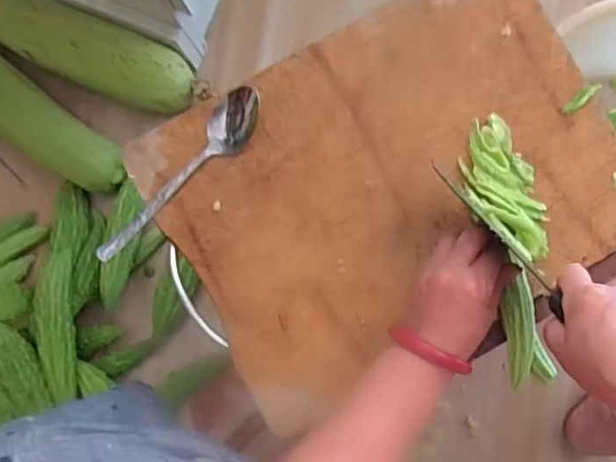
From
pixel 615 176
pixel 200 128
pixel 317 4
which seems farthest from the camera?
pixel 317 4

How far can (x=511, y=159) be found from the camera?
48.2 cm

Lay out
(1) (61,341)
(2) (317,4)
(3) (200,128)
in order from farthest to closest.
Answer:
1. (2) (317,4)
2. (1) (61,341)
3. (3) (200,128)

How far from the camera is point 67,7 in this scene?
753 mm

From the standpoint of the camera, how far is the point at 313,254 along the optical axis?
50.6 centimetres

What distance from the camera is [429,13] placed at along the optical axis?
0.523m

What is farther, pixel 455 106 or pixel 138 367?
pixel 138 367

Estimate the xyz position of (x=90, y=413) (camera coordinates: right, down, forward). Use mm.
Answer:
(-169, 147, 467)

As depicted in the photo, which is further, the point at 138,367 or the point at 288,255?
the point at 138,367

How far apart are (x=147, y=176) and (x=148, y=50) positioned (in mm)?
263

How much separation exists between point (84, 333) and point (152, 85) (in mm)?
308

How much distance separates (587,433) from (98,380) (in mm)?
599

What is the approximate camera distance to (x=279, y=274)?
1.662ft

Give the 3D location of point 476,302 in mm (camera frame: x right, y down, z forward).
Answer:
(126, 53, 401)

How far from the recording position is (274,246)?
51.3cm

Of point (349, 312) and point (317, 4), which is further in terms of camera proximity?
point (317, 4)

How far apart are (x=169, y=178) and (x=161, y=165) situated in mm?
12

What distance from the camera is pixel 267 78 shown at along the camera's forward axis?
1.771 feet

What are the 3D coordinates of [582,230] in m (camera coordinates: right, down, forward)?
(0.242, -0.002, 0.467)

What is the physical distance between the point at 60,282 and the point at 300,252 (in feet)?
1.136

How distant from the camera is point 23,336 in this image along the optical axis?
0.719 m

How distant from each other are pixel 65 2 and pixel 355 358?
546mm

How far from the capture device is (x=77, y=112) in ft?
2.661
